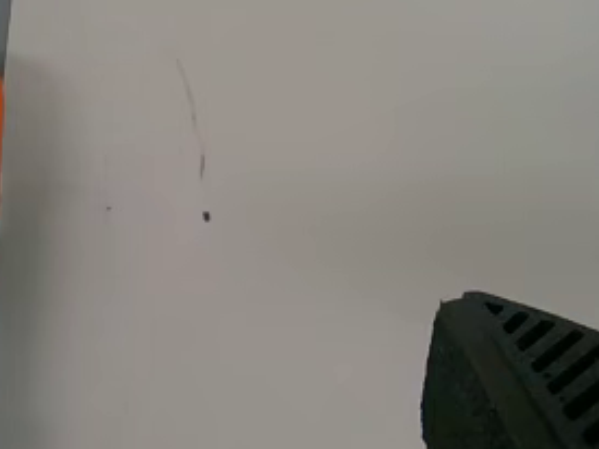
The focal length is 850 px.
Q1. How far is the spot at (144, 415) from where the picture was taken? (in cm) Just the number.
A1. 44.1

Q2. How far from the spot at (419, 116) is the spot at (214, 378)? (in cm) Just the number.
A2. 21.7

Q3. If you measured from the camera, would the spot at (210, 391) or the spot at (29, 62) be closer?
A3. spot at (210, 391)

